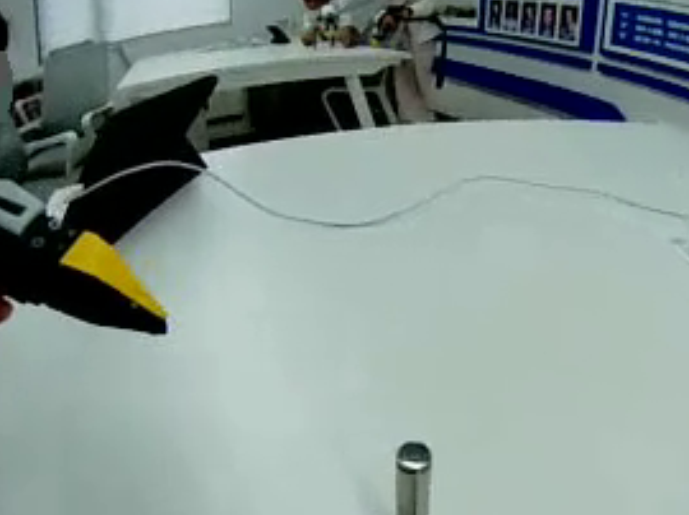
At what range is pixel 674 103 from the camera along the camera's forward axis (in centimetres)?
215.8

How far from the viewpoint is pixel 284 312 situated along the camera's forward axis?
34.2 centimetres

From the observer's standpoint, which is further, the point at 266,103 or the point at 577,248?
the point at 266,103

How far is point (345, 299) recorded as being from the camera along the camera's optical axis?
35.4 centimetres

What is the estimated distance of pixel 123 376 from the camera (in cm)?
29.2

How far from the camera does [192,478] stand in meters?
0.222

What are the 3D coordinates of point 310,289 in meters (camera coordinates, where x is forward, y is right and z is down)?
(0.368, -0.024, 0.021)

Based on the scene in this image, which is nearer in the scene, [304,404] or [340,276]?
[304,404]

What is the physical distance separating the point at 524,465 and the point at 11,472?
0.259 m

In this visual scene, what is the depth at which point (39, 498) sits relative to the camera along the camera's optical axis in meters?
0.211

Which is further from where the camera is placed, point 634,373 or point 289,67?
point 289,67

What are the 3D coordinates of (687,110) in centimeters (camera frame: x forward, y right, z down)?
(209.4, 154.3, -77.6)

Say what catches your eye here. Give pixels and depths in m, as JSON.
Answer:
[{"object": "pin", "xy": [414, 500], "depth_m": 0.158}]

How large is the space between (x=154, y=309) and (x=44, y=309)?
9.83 inches

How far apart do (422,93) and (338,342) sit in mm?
2434

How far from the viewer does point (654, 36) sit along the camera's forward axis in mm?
2168

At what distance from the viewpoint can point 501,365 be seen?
282 mm
